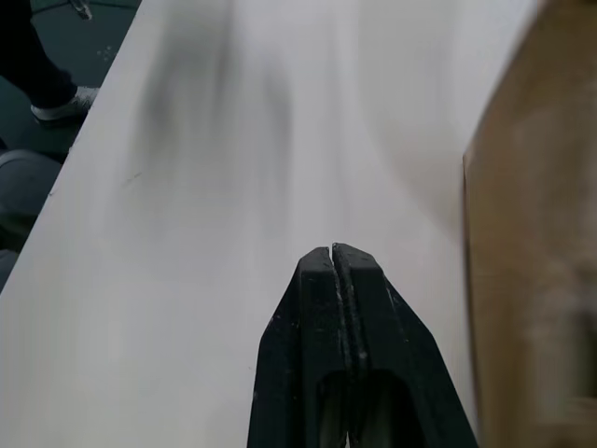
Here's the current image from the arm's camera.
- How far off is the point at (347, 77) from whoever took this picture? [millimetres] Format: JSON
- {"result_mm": 285}
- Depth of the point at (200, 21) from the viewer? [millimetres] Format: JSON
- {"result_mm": 299}
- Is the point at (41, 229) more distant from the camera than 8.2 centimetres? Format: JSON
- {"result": true}
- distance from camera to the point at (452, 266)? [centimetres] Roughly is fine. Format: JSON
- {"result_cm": 22}
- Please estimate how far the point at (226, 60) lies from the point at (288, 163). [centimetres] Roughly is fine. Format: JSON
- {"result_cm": 11}
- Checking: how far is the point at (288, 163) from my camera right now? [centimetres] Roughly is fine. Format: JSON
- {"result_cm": 24}
